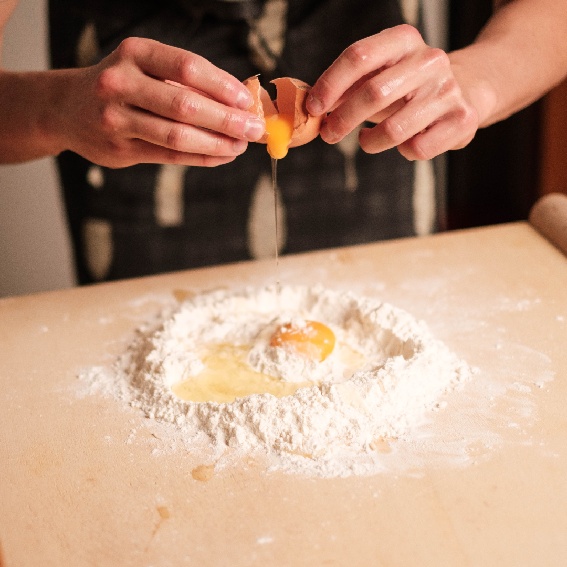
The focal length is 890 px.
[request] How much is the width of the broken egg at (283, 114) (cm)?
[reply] Close to 4.1 centimeters.
